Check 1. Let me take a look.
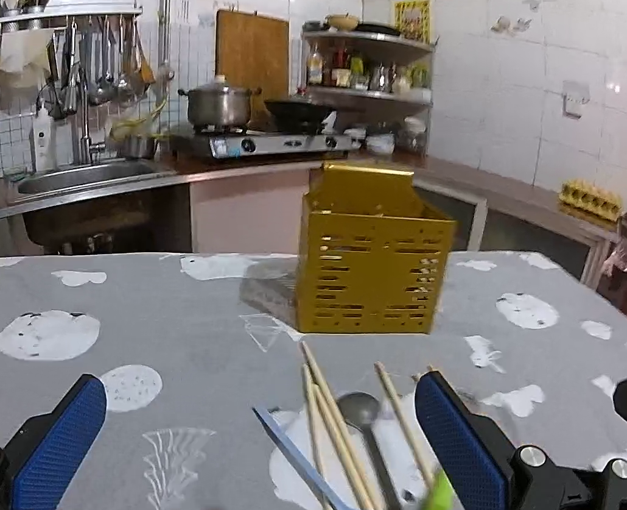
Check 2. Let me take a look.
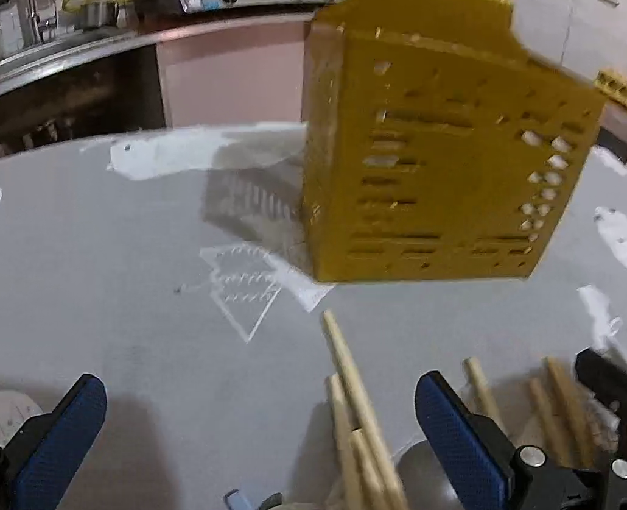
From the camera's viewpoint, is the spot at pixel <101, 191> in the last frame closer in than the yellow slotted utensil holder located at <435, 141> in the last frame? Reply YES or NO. NO
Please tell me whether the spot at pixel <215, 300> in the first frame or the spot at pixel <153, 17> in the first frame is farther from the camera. The spot at pixel <153, 17> in the first frame
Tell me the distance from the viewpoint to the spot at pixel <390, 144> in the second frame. 0.15 m
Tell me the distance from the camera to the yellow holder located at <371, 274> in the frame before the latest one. 0.38 m
